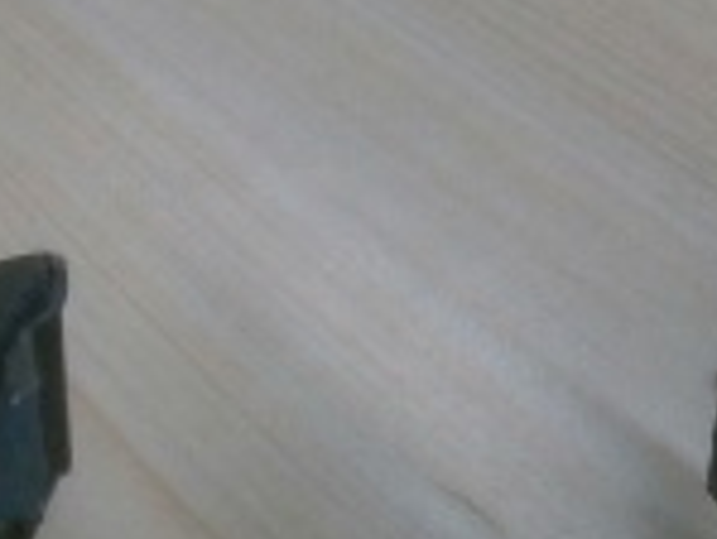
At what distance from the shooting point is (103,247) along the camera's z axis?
0.478ft

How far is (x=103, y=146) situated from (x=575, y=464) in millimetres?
81

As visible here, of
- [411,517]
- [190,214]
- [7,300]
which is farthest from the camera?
[190,214]

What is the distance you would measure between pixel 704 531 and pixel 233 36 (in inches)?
3.82

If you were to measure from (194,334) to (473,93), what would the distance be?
0.176ft

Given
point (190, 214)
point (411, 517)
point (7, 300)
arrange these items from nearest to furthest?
point (7, 300) → point (411, 517) → point (190, 214)

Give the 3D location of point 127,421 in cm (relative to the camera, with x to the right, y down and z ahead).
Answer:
(-3.0, 1.9, 13.4)

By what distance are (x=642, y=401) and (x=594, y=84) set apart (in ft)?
0.159

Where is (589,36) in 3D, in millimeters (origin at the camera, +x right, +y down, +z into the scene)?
(34, -35, 157)

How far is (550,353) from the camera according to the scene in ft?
0.439

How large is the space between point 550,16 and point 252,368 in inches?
2.76

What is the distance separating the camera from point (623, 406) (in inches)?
5.12

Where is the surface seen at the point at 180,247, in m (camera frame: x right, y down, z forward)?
(-0.025, -0.003, 0.145)

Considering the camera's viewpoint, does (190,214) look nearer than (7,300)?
No

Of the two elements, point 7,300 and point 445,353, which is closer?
point 7,300

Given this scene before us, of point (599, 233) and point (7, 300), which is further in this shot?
point (599, 233)

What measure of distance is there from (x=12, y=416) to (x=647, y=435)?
0.259 ft

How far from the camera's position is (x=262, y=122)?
154mm

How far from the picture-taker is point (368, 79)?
0.511 ft

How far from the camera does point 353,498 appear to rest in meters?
0.127

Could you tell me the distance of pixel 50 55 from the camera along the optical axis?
163 millimetres

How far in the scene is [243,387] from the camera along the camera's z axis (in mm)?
135

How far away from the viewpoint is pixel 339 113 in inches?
6.04
